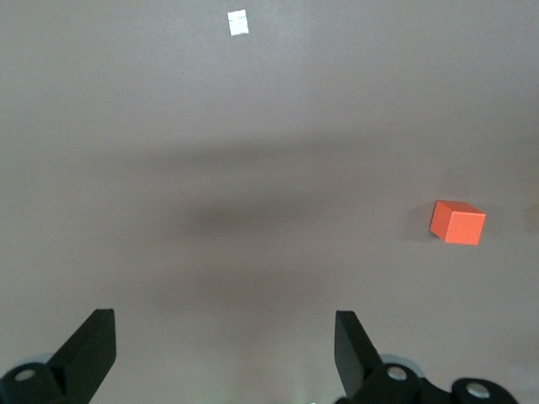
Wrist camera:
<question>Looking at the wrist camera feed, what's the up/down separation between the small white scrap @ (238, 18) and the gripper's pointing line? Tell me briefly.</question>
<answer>Should be 0.242 m up.</answer>
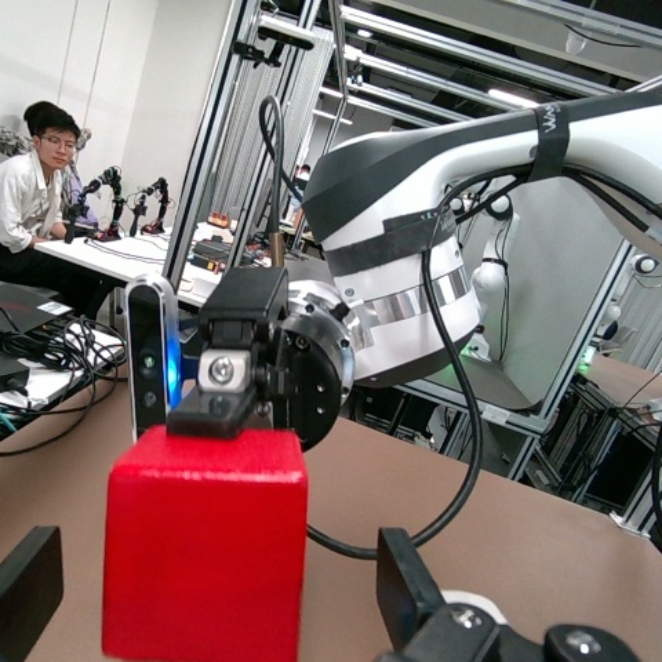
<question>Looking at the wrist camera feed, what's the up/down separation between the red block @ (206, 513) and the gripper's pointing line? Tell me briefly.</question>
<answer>Should be 0.007 m up.</answer>
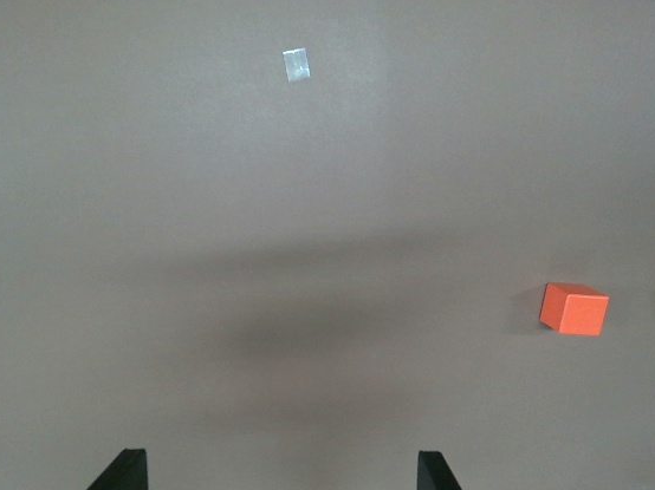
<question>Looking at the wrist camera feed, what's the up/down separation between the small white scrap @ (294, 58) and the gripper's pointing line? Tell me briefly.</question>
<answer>Should be 0.275 m up.</answer>
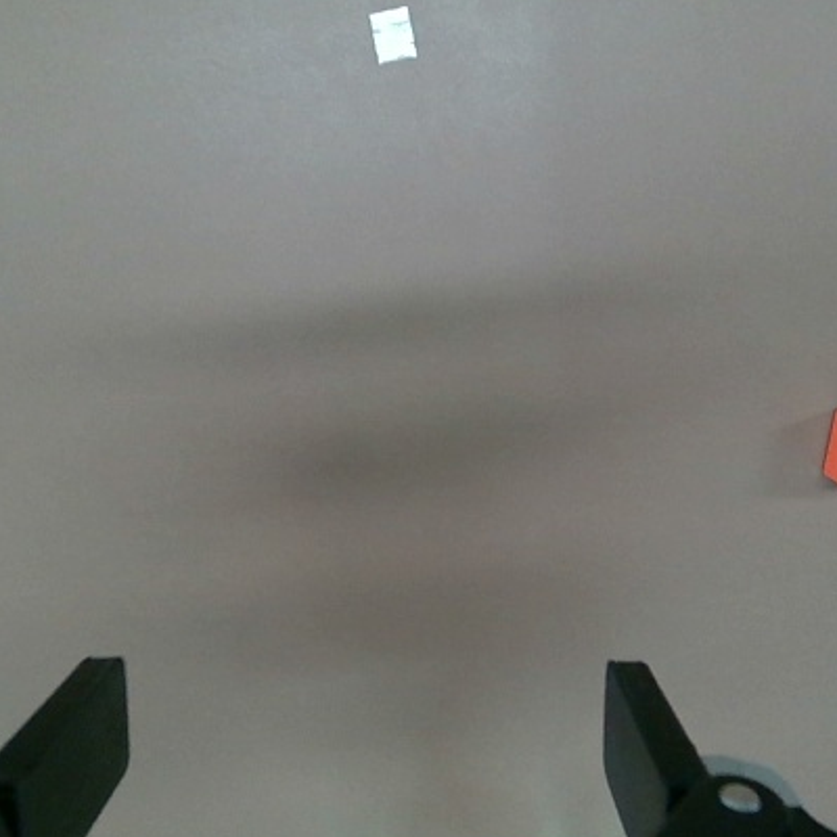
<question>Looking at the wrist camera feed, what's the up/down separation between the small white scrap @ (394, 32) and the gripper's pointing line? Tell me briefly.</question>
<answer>Should be 0.239 m up.</answer>
